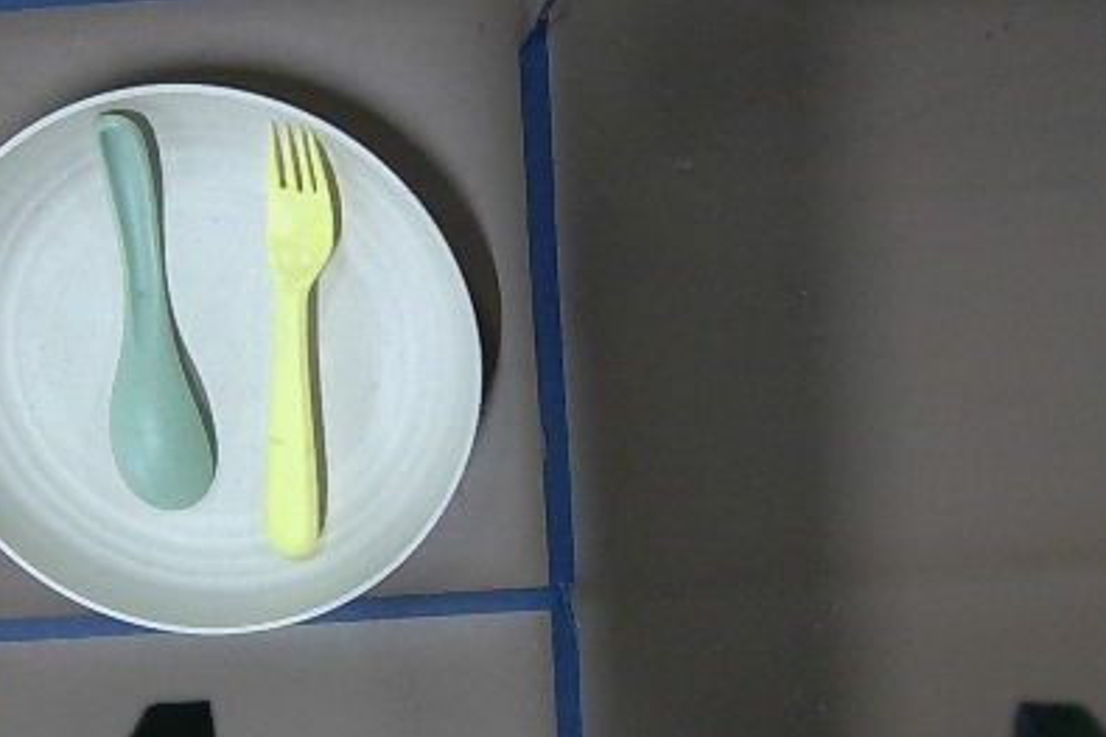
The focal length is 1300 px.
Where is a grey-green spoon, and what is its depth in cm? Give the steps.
Position in the image: (163, 441)
Edges: (98, 131), (175, 508)
Size in pixels = √((175 − 98)² + (508 − 131)²) = 385 px
True size ≈ 14.3 cm
Depth = focal length × true size ÷ size in pixels = 1300 × 14.3 ÷ 385 = 48.3 cm
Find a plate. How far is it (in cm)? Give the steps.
Position in the image: (18, 287)
Edges: (196, 85), (196, 631)
Size in pixels = 631 − 85 = 546 px
True size ≈ 20.3 cm
Depth = focal length × true size ÷ size in pixels = 1300 × 20.3 ÷ 546 = 48.3 cm
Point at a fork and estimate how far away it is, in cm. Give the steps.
Position in the image: (298, 189)
Edges: (299, 556), (303, 127)
Size in pixels = √((303 − 299)² + (556 − 127)²) = 429 px
True size ≈ 16.0 cm
Depth = focal length × true size ÷ size in pixels = 1300 × 16.0 ÷ 429 = 48.5 cm
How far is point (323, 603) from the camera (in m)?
0.48
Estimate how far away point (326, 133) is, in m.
0.45
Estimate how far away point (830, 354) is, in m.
0.48
